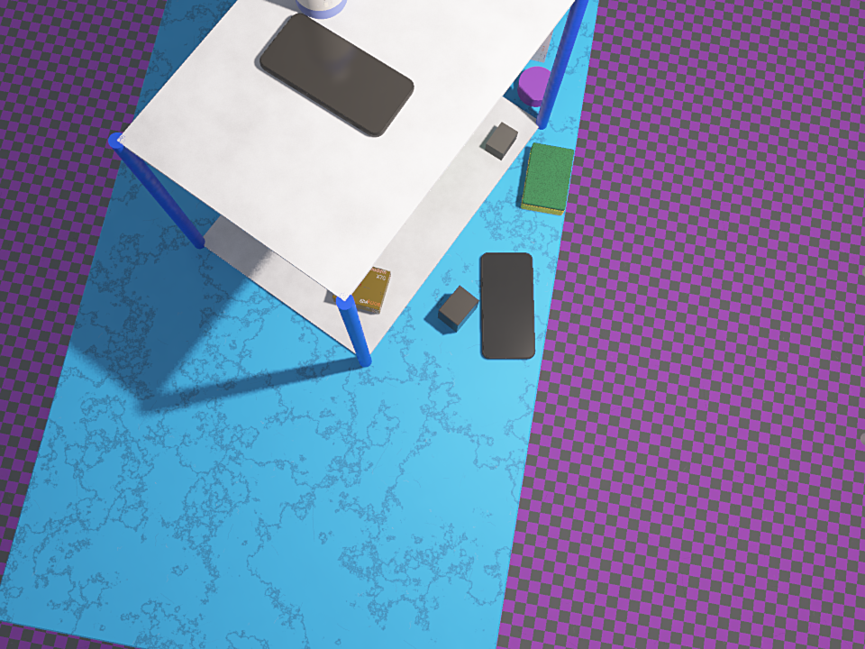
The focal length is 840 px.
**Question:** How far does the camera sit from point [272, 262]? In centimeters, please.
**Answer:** Approximately 113.2cm.

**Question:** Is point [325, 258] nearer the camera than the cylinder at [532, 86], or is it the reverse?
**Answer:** The nearer one is point [325, 258].

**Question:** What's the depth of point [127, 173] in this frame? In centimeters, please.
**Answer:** Close to 116.2cm.

